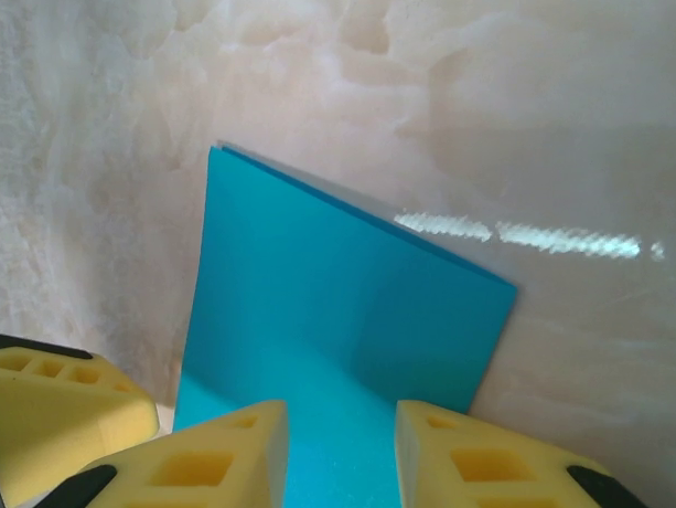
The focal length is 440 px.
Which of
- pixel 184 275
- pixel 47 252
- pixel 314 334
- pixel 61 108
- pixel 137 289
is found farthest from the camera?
pixel 47 252

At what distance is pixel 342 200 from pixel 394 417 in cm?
5.1

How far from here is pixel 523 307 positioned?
7.7cm

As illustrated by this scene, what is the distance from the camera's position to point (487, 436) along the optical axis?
0.072 m

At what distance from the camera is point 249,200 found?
123 millimetres

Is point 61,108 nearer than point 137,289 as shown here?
No

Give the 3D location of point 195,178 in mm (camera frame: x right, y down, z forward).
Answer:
(-46, -25, 142)

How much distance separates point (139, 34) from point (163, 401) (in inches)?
5.48

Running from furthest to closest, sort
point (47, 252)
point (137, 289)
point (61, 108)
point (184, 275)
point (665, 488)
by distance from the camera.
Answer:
point (47, 252)
point (61, 108)
point (137, 289)
point (184, 275)
point (665, 488)

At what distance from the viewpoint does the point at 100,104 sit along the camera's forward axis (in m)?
0.185

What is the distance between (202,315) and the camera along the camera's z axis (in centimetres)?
14.5

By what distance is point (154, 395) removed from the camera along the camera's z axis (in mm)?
175

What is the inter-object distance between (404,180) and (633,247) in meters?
0.043

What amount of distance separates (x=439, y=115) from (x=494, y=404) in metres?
0.057

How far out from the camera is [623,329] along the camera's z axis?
0.067m

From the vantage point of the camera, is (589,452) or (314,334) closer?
(589,452)

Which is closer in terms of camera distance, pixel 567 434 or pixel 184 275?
pixel 567 434

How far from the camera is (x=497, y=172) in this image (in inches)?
3.09

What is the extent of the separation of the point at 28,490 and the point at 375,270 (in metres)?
0.139

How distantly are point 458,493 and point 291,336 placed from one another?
0.219ft

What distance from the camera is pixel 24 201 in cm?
27.1

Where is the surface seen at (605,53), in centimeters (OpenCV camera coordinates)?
(4.1, -3.1, 6.6)

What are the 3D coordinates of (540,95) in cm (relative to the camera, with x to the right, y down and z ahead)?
(3.4, -2.7, 7.2)
